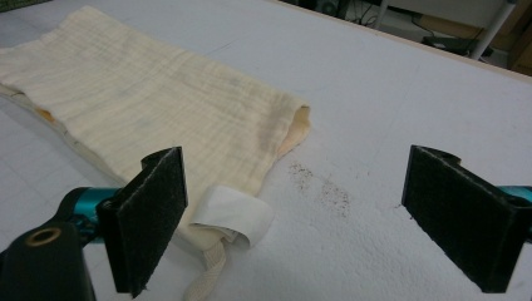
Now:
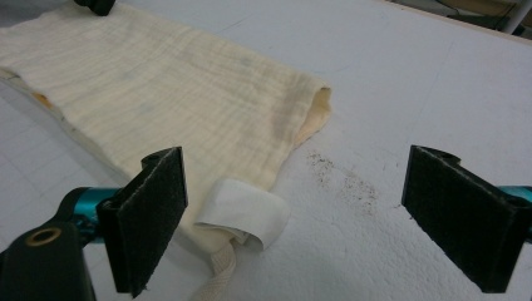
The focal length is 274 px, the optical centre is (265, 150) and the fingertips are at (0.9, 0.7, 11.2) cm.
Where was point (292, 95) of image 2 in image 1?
[276, 112]
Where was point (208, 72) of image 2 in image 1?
[200, 90]
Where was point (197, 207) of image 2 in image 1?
[191, 210]
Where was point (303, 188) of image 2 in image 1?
[285, 194]
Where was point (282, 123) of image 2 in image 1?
[267, 137]
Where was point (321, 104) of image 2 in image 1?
[302, 120]
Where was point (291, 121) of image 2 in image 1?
[275, 135]
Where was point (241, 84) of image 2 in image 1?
[230, 102]
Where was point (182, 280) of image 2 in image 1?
[177, 275]
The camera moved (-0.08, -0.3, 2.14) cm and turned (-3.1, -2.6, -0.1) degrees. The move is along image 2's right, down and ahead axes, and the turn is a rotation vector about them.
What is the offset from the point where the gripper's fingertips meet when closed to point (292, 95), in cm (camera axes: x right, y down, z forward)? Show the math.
Match in image 1: (276, 112)
Lens distortion: small
Corrected for the turn = (276, 112) rotated by (3.1, 2.6, 0.1) degrees = (289, 97)
Disparity in x = 289 - 292 = -3 px, too small to triangulate
Estimated depth ≈ 18.7 cm
Right of the camera = (x - centre x) × depth / focal length = (292 - 265) × 18.7 / 274 = 1.8 cm
Down from the camera = (y - centre y) × depth / focal length = (95 - 150) × 18.7 / 274 = -3.8 cm
Offset = (right, down, depth) - fingertips = (1.8, -3.8, 18.7) - (0.9, 0.7, 11.2) = (0.9, -4.5, 7.5) cm
Would the fingertips close on that exact spot? no
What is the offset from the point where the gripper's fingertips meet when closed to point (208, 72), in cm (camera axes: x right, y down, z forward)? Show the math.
Match in image 1: (200, 90)
Lens distortion: small
Corrected for the turn = (200, 90) rotated by (3.1, 2.6, 0.1) degrees = (212, 75)
Disparity in x = 212 - 208 = 4 px, too small to triangulate
Estimated depth ≈ 22.1 cm
Right of the camera = (x - centre x) × depth / focal length = (208 - 265) × 22.1 / 274 = -4.6 cm
Down from the camera = (y - centre y) × depth / focal length = (72 - 150) × 22.1 / 274 = -6.3 cm
Offset = (right, down, depth) - fingertips = (-4.6, -6.3, 22.1) - (0.9, 0.7, 11.2) = (-5.5, -7.0, 10.9) cm
Would the fingertips close on that exact spot? no
